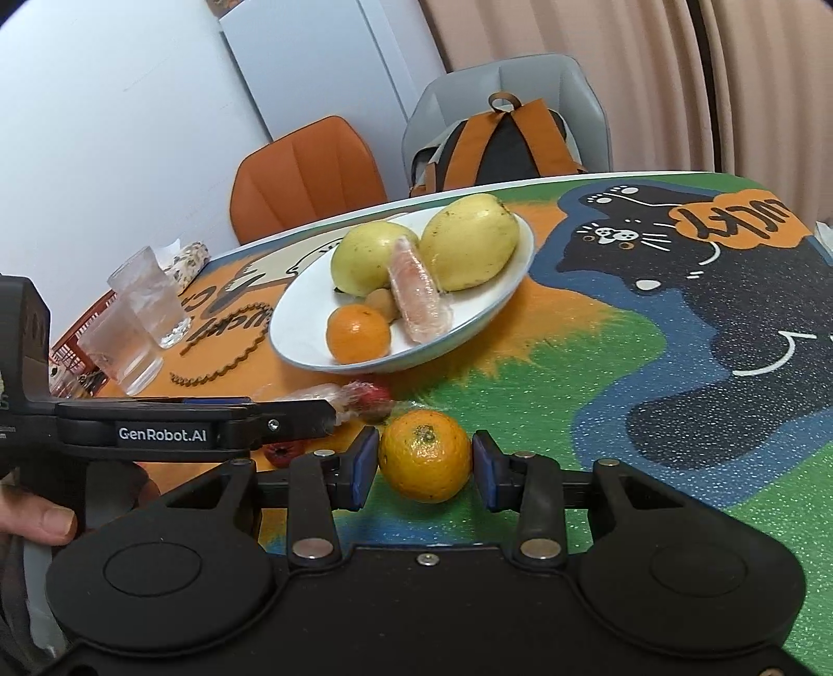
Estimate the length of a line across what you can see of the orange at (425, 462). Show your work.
Real span ~ 3.4 cm
Endpoints: (425, 410), (425, 502)
Span in pixels = 502 - 410 = 92 px
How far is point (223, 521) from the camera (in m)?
0.06
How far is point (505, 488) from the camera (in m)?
0.09
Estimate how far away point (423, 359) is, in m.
0.22
